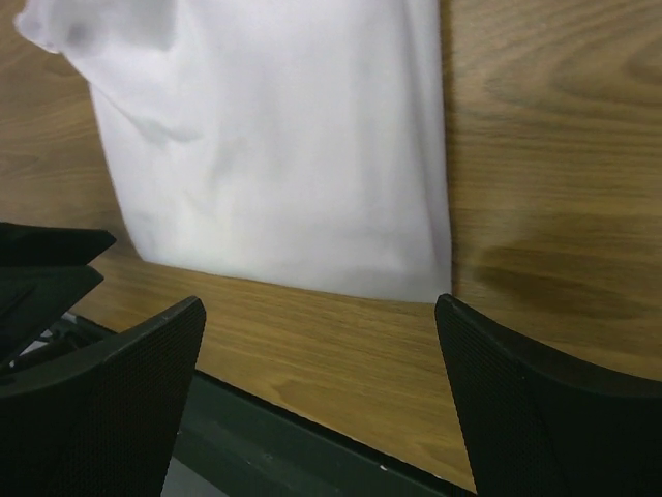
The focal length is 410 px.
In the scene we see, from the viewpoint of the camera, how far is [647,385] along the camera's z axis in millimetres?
66

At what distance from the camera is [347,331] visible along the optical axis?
0.215 metres

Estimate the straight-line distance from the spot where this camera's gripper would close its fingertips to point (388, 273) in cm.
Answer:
4.6

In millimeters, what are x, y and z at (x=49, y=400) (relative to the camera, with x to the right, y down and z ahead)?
(-49, 26, 69)

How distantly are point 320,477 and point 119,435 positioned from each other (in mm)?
219

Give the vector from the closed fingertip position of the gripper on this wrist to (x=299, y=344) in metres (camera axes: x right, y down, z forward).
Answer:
(-0.014, 0.036, 0.093)

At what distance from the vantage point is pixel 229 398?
0.316 meters

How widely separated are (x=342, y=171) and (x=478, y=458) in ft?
0.403

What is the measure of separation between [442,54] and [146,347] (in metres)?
0.133

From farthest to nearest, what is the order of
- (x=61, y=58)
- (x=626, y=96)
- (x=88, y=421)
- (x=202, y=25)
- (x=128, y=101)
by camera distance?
(x=61, y=58) → (x=128, y=101) → (x=202, y=25) → (x=626, y=96) → (x=88, y=421)

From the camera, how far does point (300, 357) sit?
0.806ft

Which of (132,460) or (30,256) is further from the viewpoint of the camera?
(30,256)

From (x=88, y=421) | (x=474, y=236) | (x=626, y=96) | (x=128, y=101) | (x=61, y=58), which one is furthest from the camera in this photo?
(x=61, y=58)

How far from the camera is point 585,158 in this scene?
0.127 m

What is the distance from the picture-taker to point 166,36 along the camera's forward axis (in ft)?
0.711

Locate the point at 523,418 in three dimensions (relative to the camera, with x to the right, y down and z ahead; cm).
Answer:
(3.7, 3.3, 7.9)

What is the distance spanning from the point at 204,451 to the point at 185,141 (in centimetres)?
29.2

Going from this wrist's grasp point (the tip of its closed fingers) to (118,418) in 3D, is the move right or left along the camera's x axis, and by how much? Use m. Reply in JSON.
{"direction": "left", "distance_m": 0.042}

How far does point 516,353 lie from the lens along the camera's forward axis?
0.291 feet

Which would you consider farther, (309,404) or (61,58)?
(61,58)

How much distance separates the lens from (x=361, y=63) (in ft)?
0.526

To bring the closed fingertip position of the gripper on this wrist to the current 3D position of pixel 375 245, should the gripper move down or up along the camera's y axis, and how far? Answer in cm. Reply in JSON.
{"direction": "up", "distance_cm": 2.2}

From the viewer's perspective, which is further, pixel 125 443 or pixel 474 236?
pixel 474 236

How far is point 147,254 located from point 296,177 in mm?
156

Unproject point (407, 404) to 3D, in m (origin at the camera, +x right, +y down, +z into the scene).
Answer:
(0.037, 0.078, 0.206)

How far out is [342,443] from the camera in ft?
0.825

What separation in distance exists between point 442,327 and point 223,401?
0.240 meters
